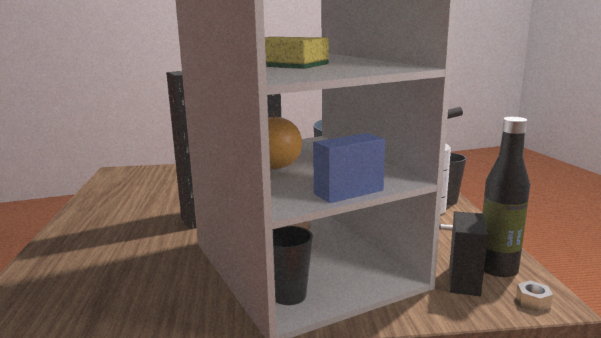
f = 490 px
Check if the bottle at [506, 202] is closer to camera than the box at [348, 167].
nope
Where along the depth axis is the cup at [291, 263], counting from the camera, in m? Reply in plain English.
Somewhere near 0.627 m.
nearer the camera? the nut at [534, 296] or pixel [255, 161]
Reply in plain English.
Pixel [255, 161] is in front.
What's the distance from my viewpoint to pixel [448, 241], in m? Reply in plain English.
The depth is 0.843 m.
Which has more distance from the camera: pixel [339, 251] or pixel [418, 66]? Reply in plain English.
Pixel [339, 251] lies farther out.
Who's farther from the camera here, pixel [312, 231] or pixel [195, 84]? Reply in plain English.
It would be pixel [312, 231].
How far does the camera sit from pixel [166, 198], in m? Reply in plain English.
Depth: 1.057 m.
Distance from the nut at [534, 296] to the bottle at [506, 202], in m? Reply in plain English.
0.130 m or so.
